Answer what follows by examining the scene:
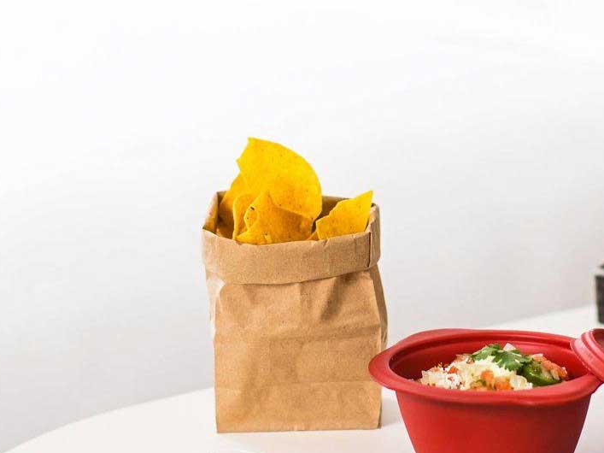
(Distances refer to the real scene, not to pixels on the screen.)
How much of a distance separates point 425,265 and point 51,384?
356 mm

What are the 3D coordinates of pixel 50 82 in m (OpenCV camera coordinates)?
(-0.26, -0.15, 1.63)

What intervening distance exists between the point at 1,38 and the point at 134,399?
0.76 m

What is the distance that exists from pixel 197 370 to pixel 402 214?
25 centimetres

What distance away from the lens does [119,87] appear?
1.62 m

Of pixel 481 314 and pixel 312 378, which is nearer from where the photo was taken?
pixel 312 378

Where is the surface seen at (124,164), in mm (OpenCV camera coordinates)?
(-157, -55, 1372)

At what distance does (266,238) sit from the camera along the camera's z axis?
939 millimetres

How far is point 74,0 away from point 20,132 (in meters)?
0.64

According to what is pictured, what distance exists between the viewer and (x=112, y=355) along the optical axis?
121cm

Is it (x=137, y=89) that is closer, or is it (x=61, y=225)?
(x=61, y=225)

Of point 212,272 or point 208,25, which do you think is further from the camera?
point 208,25

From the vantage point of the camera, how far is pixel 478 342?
3.02ft

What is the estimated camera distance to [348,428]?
0.95 m

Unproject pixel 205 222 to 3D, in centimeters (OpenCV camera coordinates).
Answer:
(-6, 0, 99)

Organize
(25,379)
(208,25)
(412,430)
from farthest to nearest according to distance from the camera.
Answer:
(208,25) → (25,379) → (412,430)

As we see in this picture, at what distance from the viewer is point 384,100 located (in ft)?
5.04

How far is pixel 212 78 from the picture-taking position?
5.38 ft

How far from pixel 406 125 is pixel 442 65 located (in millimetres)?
185

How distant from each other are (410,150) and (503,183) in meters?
0.09

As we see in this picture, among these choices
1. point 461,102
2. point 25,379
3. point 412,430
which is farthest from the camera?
point 461,102

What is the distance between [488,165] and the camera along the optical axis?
1.44 m

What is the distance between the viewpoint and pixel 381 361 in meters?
0.88
